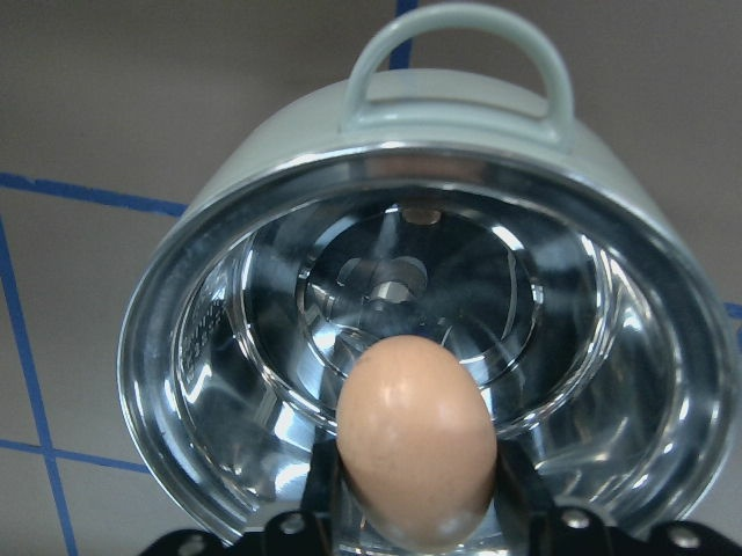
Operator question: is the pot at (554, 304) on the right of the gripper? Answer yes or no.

Yes

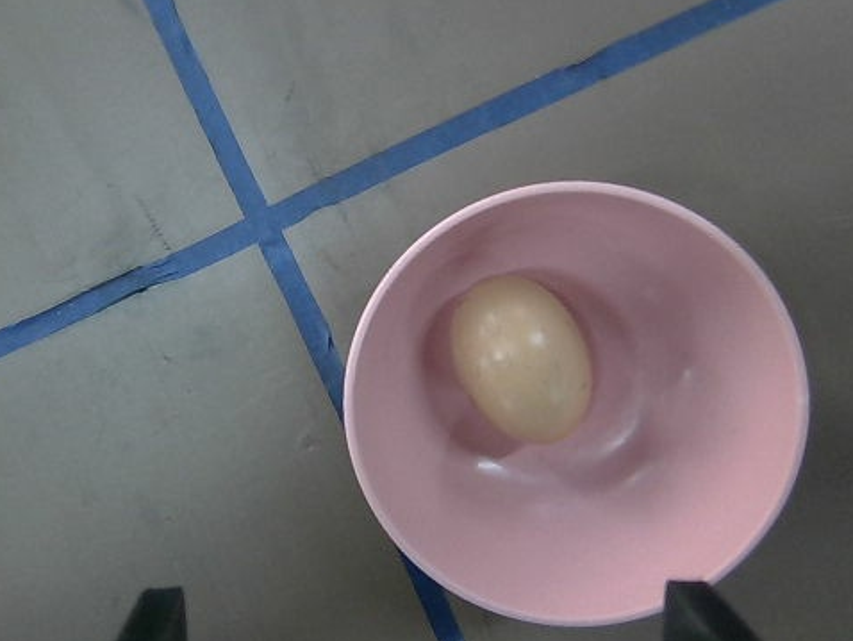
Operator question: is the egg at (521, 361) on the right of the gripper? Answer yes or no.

Yes

